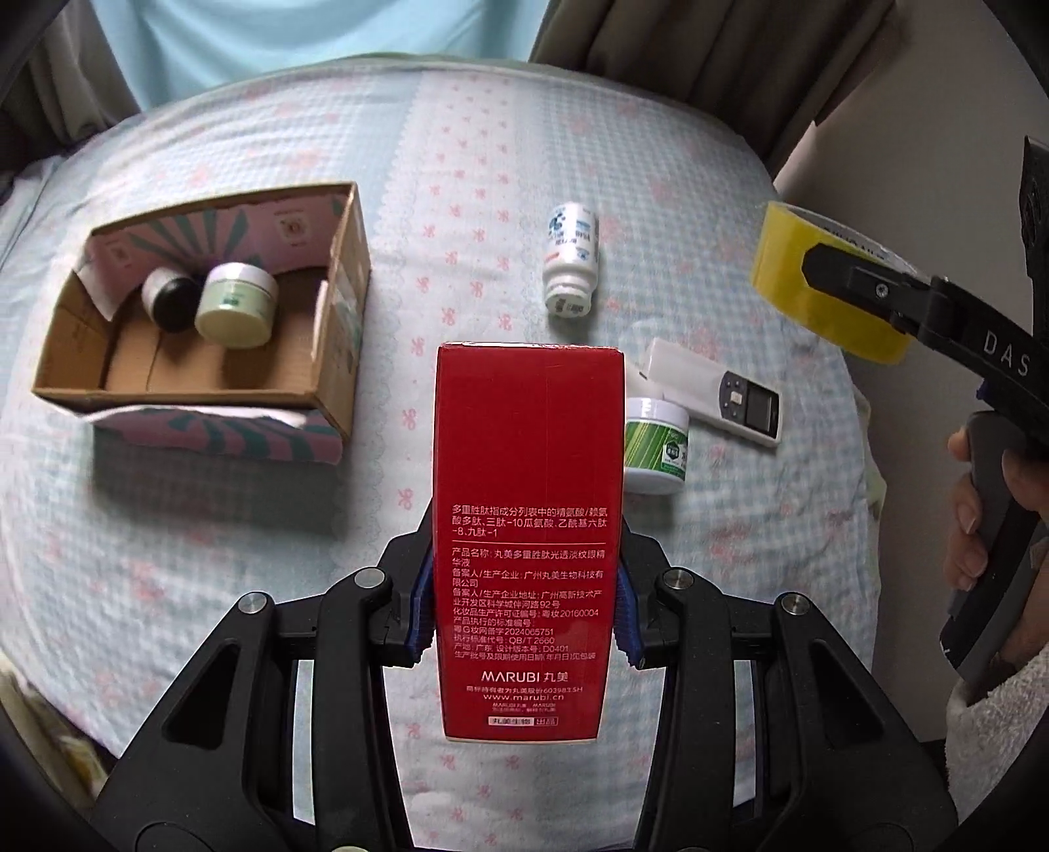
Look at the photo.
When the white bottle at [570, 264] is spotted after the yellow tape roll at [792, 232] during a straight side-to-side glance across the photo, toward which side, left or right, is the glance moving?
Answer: left
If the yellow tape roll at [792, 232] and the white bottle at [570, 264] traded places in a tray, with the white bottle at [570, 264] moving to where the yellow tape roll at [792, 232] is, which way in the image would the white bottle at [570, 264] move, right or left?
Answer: right
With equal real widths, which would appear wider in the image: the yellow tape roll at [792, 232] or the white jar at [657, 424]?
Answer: the yellow tape roll
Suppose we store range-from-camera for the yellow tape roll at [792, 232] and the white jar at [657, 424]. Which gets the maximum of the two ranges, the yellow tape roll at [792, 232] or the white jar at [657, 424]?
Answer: the white jar
